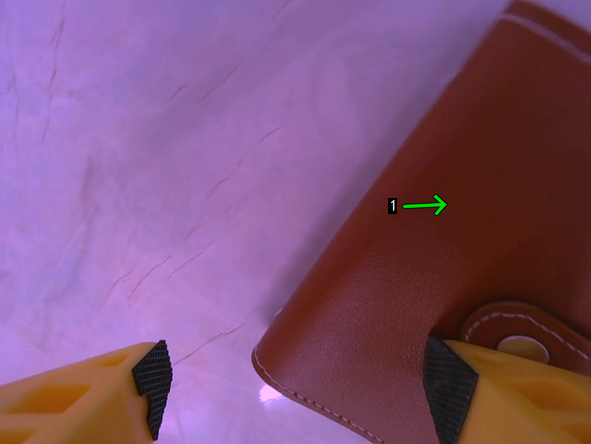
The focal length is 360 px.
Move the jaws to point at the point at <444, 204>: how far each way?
To center the point at <444, 204> on the tool axis, the gripper moves 3.3cm to the right and 4.0cm up.
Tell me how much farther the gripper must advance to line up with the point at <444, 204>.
Depth-wise, along the approach, the point at <444, 204> lies in front of the fingers by 0.7cm.
